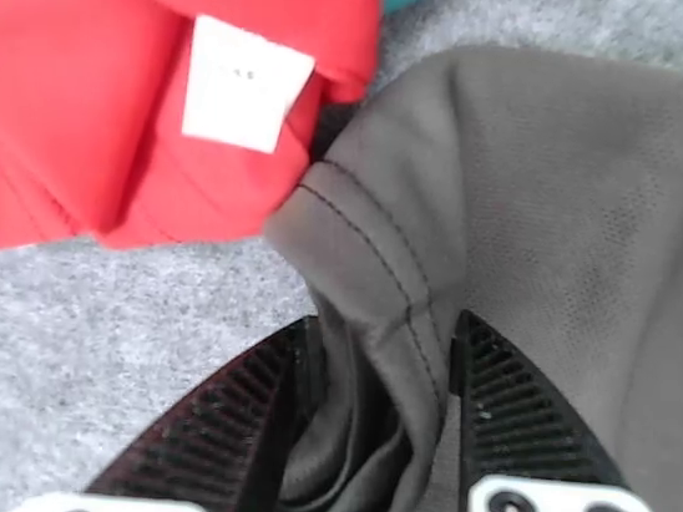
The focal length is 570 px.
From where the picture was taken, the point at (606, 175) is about 12 cm away.
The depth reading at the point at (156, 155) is 11 cm.
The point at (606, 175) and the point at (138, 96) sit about 9 cm from each other.
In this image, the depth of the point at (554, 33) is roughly 12 cm.
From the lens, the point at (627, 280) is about 12 cm away.
